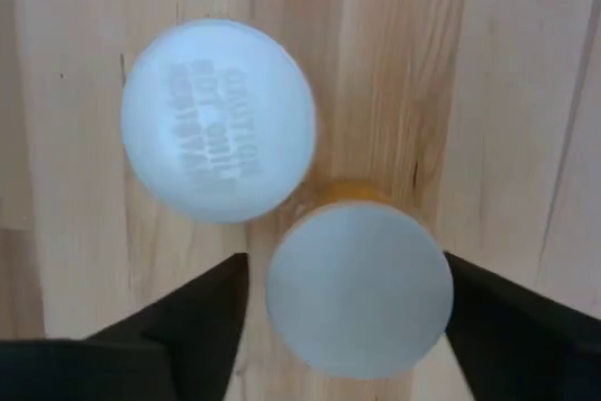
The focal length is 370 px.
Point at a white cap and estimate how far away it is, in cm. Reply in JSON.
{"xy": [218, 117], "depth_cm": 7.9}
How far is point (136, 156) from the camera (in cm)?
8.2
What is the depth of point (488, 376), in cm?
7.9
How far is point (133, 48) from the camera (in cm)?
14.3
